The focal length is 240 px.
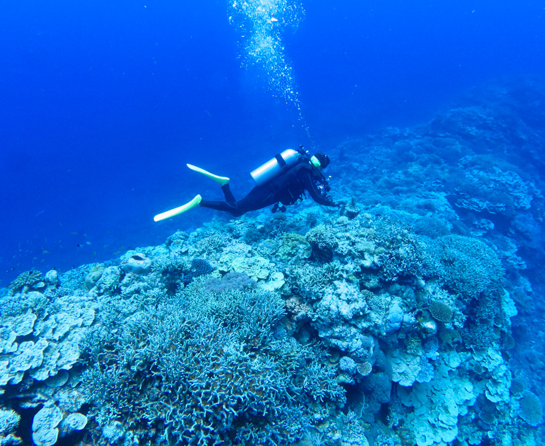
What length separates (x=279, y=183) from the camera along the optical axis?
749 centimetres

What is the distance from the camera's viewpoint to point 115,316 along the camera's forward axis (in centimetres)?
454

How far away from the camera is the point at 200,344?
326 centimetres

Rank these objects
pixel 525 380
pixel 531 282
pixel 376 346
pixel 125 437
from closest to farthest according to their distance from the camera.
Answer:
pixel 125 437
pixel 376 346
pixel 525 380
pixel 531 282

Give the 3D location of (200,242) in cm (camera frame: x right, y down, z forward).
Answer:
(-215, 59, 723)

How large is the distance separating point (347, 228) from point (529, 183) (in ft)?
62.2

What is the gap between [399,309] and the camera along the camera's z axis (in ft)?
16.0

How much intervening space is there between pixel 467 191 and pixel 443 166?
16.7 feet

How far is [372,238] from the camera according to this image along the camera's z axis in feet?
19.7

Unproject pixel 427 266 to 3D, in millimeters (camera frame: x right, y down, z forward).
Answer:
(3744, 1043, 5836)

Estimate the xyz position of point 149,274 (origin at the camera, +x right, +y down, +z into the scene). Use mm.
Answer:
(-3152, 1322, 6148)

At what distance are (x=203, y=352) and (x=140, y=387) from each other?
2.97 ft

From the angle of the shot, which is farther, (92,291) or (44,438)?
(92,291)

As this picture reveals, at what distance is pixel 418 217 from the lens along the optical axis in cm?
1179

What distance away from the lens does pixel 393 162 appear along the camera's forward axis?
893 inches

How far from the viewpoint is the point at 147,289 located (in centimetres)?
552

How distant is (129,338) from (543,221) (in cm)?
2221

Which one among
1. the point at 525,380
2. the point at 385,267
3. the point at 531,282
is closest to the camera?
the point at 385,267

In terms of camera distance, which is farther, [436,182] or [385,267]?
[436,182]

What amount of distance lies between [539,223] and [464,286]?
47.0 feet

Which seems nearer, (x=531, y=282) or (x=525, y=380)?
(x=525, y=380)

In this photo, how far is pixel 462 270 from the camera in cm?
662

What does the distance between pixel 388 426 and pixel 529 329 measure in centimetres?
1130
